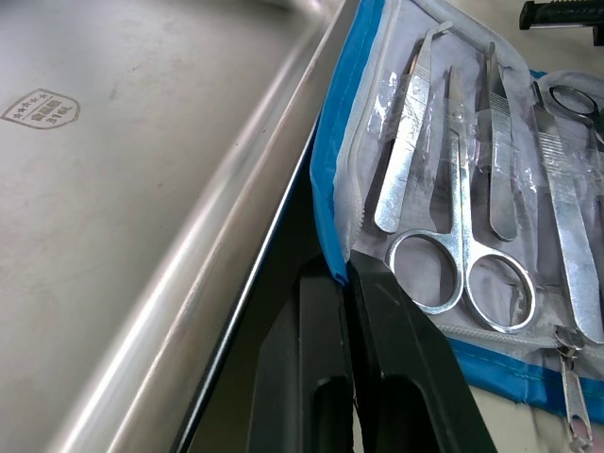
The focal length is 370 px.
nearer of the pack near column 345, row 142 and the point at column 431, row 25 = pack near column 345, row 142
the point at column 201, row 23 to the point at column 419, row 128 depth separation (inches) = 2
the point at column 201, row 23 to the pack near column 345, row 142 dist (inches) = 5
